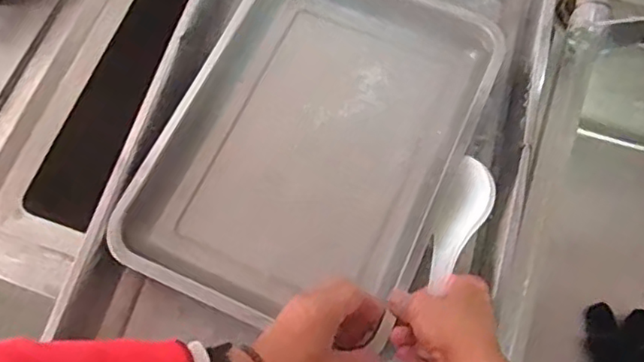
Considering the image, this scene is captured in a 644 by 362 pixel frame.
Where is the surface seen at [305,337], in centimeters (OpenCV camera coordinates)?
(-1.2, 12.4, 48.0)

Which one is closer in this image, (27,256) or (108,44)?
(27,256)

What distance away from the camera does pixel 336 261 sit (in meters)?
0.605

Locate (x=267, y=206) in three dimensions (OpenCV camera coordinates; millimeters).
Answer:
(-57, 26, 635)

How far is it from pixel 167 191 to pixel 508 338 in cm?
36.8

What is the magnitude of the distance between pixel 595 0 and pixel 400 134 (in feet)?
0.821

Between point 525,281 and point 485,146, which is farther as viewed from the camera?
point 485,146

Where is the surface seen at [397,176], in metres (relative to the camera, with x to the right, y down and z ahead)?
(0.079, -0.005, 0.618)

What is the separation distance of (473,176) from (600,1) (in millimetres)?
238

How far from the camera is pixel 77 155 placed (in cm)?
69.0

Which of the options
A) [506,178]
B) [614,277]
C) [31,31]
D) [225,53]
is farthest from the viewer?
[614,277]

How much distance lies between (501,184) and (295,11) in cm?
31.3

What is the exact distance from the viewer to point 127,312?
0.603 meters

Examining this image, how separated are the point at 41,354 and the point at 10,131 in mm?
405

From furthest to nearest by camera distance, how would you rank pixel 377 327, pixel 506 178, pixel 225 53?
pixel 225 53, pixel 506 178, pixel 377 327

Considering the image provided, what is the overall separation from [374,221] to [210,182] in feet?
0.585

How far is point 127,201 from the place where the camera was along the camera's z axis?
0.604m

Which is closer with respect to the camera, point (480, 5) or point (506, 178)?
point (506, 178)

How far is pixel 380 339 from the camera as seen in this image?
1.771 ft

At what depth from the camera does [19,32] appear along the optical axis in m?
0.729

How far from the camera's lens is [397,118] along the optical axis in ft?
2.084

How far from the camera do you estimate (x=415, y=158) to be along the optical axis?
0.617 metres

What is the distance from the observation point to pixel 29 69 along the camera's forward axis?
713 mm
